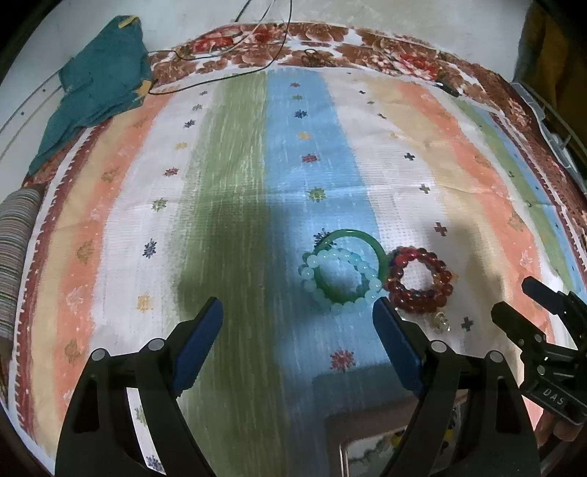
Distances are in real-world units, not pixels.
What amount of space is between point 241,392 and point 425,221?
25.8 centimetres

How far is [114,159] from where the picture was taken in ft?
0.92

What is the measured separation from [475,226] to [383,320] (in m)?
0.24

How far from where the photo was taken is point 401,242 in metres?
0.22

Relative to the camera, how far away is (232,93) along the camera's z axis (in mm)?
361

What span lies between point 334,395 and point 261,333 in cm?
8.3

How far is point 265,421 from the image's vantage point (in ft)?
0.46

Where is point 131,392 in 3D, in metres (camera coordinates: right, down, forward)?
(-0.158, 0.143, 0.134)

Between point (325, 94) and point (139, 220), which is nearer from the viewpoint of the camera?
point (139, 220)

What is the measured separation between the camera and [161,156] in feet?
0.91

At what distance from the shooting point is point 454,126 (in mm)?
352

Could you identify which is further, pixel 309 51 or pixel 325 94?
pixel 309 51

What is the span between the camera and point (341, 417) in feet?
0.48

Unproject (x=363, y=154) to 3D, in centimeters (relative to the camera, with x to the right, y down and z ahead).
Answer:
(8.8, -11.9, 28.0)

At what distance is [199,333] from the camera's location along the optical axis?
0.09 metres

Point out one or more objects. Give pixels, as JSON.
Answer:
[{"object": "small clear charm", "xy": [440, 321]}, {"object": "pale blue bead bracelet", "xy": [339, 282]}, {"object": "metal tin", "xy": [352, 440]}, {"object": "striped roll", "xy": [14, 252]}, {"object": "red bead bracelet", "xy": [418, 284]}, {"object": "green bangle", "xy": [367, 240]}]

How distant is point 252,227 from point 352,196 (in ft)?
0.38

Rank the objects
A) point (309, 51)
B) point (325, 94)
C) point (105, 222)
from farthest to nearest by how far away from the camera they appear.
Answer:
point (309, 51) → point (325, 94) → point (105, 222)
